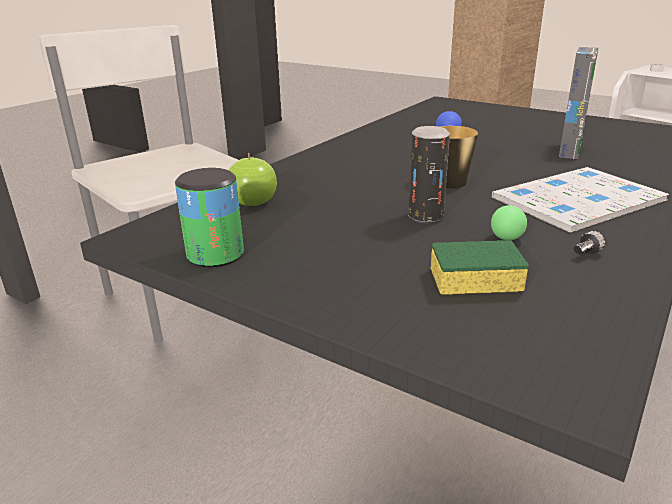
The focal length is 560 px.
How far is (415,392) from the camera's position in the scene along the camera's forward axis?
0.538 metres

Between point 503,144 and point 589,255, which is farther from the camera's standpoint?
point 503,144

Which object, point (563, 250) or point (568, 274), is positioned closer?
point (568, 274)

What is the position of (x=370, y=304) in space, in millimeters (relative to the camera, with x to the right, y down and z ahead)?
(39, 59, 636)

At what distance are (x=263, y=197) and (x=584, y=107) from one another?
63.0 cm

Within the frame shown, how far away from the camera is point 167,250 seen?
767mm

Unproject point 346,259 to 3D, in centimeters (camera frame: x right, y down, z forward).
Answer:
(1.4, 1.0, 73.4)

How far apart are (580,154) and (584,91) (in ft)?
0.446

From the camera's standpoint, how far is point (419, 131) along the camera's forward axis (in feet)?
2.568

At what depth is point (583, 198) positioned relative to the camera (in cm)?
87.9

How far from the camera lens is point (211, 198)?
0.678 m

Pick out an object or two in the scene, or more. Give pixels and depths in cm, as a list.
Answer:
- box [578, 102]: 104.1 cm
- book [579, 198]: 87.9 cm
- sponge [478, 267]: 63.4 cm
- can [210, 216]: 68.7 cm

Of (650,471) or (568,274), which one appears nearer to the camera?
(568,274)

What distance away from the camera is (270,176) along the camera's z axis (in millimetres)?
871

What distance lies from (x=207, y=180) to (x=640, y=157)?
2.832ft

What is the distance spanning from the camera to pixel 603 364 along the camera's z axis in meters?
0.532

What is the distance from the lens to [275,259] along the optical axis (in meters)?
0.738

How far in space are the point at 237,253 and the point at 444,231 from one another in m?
0.294
